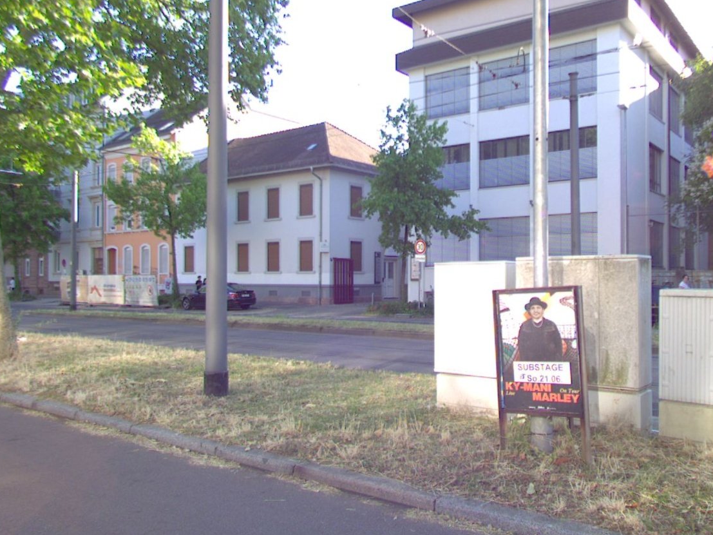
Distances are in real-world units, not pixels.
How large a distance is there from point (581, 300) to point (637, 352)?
3.81 ft

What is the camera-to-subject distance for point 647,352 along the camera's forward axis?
507cm

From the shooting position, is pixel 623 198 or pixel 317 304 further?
pixel 317 304

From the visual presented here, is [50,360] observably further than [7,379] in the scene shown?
Yes

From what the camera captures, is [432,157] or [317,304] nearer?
[432,157]

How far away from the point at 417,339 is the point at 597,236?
1406 cm

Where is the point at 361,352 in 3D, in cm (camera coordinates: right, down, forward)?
(13, 180, 1403)

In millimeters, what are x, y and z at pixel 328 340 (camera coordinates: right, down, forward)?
(-721, 1885, 17305)

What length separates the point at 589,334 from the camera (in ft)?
13.8

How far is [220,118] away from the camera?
7.37 metres

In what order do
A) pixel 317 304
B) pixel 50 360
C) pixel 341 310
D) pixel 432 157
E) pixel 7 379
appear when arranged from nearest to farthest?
pixel 7 379 < pixel 50 360 < pixel 432 157 < pixel 341 310 < pixel 317 304

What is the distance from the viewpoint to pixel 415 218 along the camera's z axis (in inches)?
1044

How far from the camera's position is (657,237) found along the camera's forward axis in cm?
3183

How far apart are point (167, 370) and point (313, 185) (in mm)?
29488

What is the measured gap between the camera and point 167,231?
127ft

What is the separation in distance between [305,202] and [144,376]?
30.2m

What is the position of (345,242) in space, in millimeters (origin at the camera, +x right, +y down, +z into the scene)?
(-600, -1439, 38241)

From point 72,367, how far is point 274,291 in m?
30.6

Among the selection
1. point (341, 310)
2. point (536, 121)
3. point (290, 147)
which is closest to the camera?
point (536, 121)

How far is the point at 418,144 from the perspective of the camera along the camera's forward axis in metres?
28.0

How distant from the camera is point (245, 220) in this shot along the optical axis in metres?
41.8

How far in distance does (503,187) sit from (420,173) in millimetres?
4542

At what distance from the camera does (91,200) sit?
53.8 m
